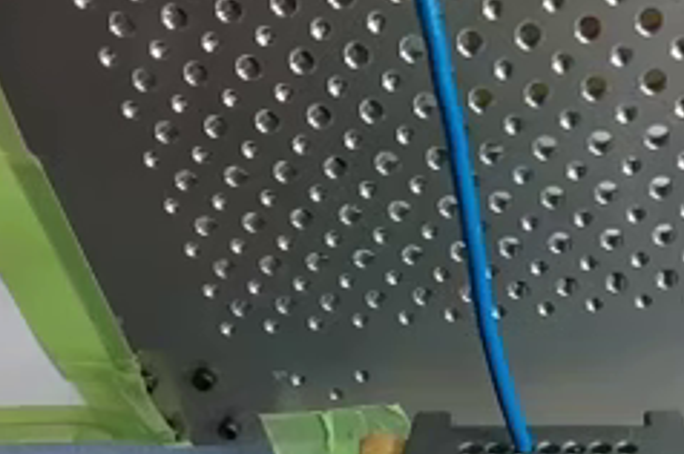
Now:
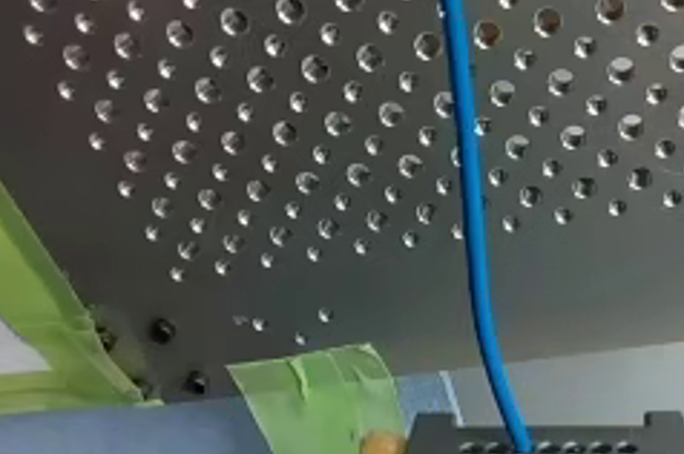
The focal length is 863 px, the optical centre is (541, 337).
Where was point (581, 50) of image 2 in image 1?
[627, 166]
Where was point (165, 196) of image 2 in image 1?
[227, 259]
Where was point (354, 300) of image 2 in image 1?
[394, 365]
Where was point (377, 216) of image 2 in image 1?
[423, 292]
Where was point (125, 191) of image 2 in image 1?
[190, 251]
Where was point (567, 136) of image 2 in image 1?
[605, 237]
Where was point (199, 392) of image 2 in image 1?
[230, 437]
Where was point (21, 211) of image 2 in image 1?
[87, 261]
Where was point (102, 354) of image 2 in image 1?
[143, 395]
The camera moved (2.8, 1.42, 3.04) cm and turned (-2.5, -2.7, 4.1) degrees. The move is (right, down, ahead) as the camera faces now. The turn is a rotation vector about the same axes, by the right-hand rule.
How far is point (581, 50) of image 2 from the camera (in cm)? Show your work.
Same point in image 1: (627, 166)
Lens distortion: small
Without the rotation = (627, 166) rotated by (2.5, 2.7, -4.1) degrees = (655, 118)
Parallax in x = 655 - 581 = 74 px
Pixels from centre = 655 - 541 = 114 px
Depth = (focal length · move right - pixels from centre · move ahead) / parallax = (863 · 2.8 - 114 · 3.04) / 74 = (2416.4 - 346.56) / 74 = 2069.84 / 74 = 28.0 cm
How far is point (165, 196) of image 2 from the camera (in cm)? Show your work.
Same point in image 1: (227, 259)
Lens distortion: small
Without the rotation = (227, 259) rotated by (2.5, 2.7, -4.1) degrees = (265, 243)
Parallax in x = 265 - 165 = 100 px
Pixels from centre = 265 - 541 = -276 px
Depth = (focal length · move right - pixels from centre · move ahead) / parallax = (863 · 2.8 - (-276) · 3.04) / 100 = (2416.4 - (-839.04)) / 100 = 3255.44 / 100 = 32.6 cm
